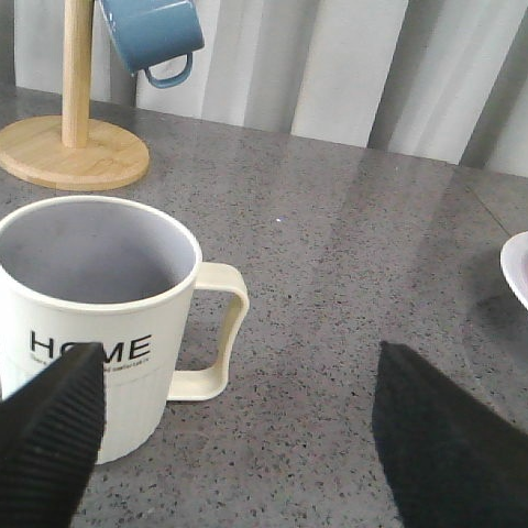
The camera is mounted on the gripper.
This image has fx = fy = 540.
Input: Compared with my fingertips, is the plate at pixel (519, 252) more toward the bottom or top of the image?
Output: top
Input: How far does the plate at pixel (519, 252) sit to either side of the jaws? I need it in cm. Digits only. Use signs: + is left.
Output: -21.6
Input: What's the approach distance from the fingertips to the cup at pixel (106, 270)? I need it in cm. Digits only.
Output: 15.4
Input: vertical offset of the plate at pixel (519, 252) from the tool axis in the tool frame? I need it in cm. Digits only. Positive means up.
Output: -7.8
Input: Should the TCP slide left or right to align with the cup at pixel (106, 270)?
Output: left
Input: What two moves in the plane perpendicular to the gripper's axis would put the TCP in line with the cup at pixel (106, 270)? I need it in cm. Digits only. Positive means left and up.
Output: 7.0, -3.3
